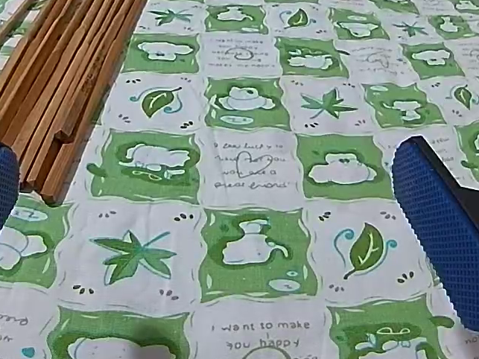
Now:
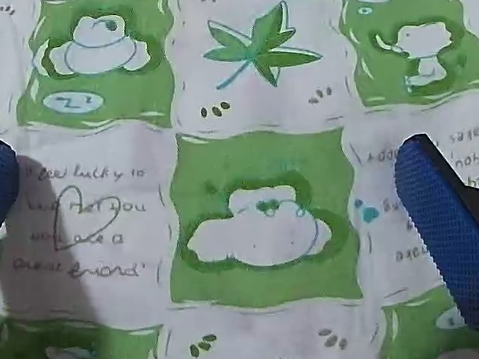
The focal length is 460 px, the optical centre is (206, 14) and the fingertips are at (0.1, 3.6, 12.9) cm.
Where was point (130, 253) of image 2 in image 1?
[280, 177]
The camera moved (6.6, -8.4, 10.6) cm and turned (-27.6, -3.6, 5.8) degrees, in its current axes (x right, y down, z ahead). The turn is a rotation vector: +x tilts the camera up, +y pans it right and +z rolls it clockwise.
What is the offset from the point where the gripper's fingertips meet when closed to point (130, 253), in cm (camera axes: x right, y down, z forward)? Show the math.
Match in image 1: (280, 177)
Lens distortion: significant, but it mostly cancels in the depth
Without the rotation = (280, 177) rotated by (27.6, 3.6, -5.8) degrees = (311, -60)
Disparity in y = -60 − 253 = -313 px
Pixels from centre = -60 − 14 = -74 px
Depth = (focal length × move down − pixels from centre × move ahead) / disparity = (460 × (-8.4) − (-74) × 10.6) / (-313) = (-3864 − (-784.4)) / (-313) = -3079.6 / (-313) = 9.8 cm
Right of the camera ≈ -1.8 cm
Down from the camera ≈ 5.7 cm
Offset = (right, down, depth) − fingertips = (-1.8, 5.7, 9.8) − (0.1, 3.6, 12.9) = (-1.9, 2.1, -3.1) cm
Is that point where the fingertips would close? maybe
